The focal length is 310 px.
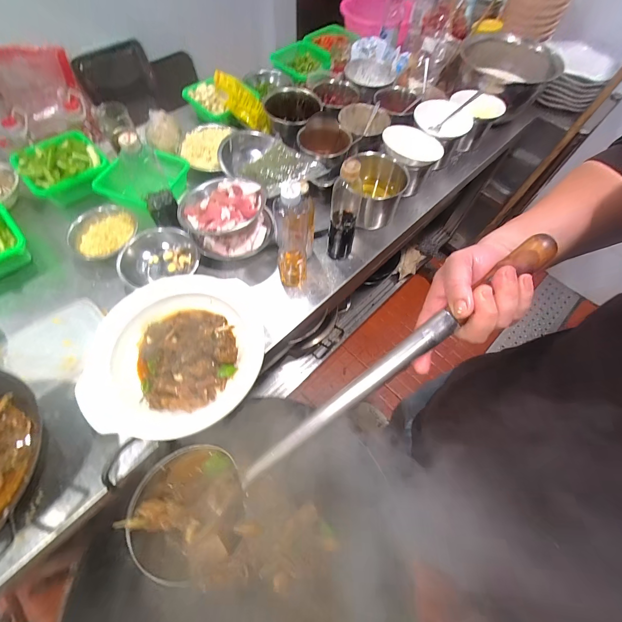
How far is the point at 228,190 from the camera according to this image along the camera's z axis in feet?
2.083

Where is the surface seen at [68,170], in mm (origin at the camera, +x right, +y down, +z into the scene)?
(-582, -337, 734)

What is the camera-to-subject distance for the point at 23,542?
1.477 ft

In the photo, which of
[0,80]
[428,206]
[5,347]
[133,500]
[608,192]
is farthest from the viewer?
[0,80]

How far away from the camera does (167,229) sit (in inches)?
26.91

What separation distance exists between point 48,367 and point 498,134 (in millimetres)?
1293

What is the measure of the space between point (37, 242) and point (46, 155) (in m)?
0.201

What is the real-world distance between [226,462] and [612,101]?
1794mm

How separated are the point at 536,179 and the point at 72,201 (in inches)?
61.93

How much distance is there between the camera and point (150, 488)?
1.171 feet

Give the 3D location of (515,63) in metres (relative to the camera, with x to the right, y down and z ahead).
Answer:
(0.714, -0.864, 1.066)

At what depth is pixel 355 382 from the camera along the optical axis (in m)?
0.317

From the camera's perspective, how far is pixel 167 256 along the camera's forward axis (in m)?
0.695

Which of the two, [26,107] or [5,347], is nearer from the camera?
[5,347]

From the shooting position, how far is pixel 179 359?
1.789 ft

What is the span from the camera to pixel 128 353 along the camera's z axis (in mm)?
568

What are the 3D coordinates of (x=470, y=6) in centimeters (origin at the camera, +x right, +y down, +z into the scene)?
(56.8, -108.3, 108.7)

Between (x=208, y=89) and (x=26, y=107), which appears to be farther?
(x=26, y=107)

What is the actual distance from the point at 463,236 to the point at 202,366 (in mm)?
1701

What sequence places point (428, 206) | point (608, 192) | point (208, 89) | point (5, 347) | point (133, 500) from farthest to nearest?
point (208, 89)
point (428, 206)
point (5, 347)
point (133, 500)
point (608, 192)

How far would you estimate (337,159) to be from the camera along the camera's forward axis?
79.5 centimetres

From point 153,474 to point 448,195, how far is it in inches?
36.74

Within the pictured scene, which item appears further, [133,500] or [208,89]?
[208,89]
